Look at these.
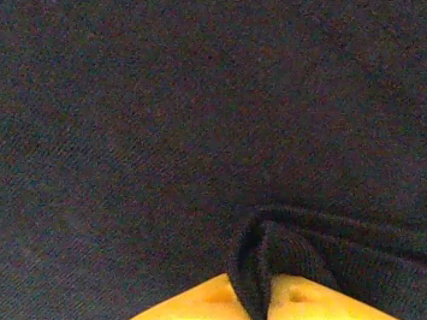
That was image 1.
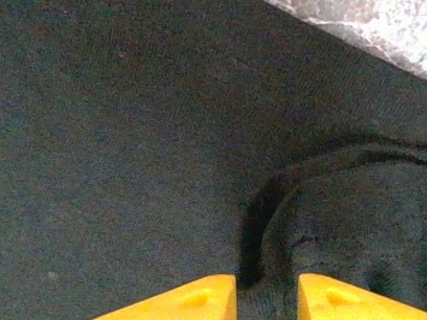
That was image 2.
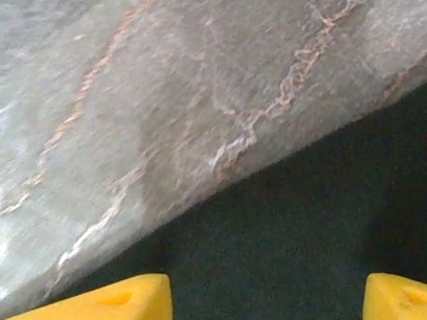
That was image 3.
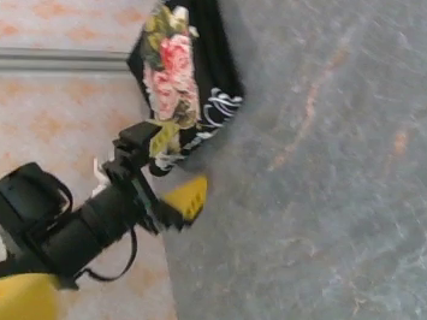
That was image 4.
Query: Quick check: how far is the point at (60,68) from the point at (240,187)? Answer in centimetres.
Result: About 46.5cm
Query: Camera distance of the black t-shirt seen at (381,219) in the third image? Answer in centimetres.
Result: About 9.2cm
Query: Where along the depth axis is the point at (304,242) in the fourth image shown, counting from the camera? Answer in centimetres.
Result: About 47.5cm
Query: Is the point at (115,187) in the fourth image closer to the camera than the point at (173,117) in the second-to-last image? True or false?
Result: False
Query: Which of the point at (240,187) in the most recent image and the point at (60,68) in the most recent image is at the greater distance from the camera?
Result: The point at (60,68) in the most recent image
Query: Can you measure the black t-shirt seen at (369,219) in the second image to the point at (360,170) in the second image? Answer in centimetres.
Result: About 1.4cm
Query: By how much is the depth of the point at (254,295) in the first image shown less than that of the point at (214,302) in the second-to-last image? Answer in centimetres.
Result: 2.9cm
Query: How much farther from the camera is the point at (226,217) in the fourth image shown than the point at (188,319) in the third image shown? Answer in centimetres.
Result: 50.0cm
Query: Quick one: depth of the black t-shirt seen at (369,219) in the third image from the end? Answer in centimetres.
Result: About 11.4cm
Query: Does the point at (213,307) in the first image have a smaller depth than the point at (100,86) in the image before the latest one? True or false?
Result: True
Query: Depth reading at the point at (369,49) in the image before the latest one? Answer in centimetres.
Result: About 8.5cm
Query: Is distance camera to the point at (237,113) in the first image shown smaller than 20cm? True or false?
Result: True
